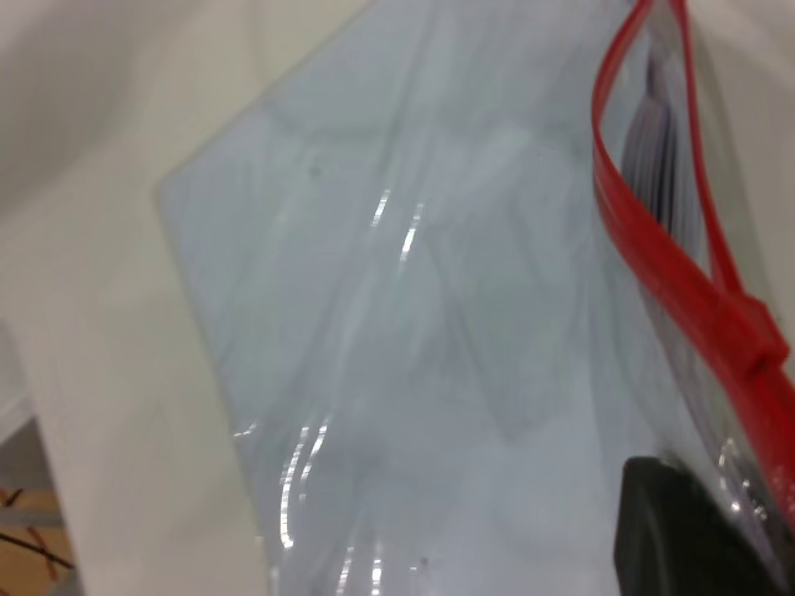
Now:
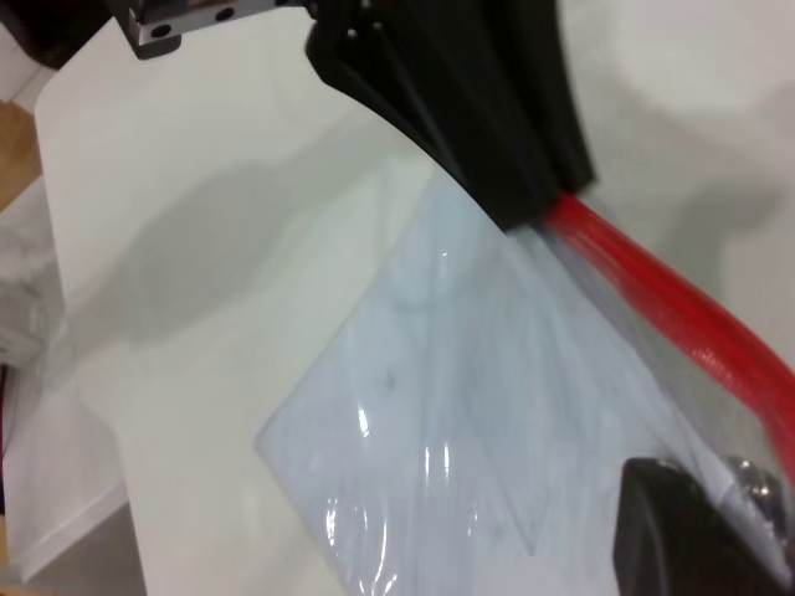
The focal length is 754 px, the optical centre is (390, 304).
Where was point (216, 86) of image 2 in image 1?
out of view
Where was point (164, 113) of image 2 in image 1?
out of view
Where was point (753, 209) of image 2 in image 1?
out of view
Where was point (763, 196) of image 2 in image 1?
out of view
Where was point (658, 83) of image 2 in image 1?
out of view
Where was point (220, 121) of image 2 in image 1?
out of view
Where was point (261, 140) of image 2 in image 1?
out of view
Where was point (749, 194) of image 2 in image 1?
out of view
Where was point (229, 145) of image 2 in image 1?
out of view
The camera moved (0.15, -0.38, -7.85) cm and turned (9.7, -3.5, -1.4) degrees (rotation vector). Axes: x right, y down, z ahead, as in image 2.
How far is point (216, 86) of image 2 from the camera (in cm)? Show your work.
Same point in image 1: out of view, so can't triangulate
Depth by eye ≈ 57.5 cm
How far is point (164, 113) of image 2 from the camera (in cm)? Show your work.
Same point in image 1: out of view, so can't triangulate
Depth by eye ≈ 60.0 cm
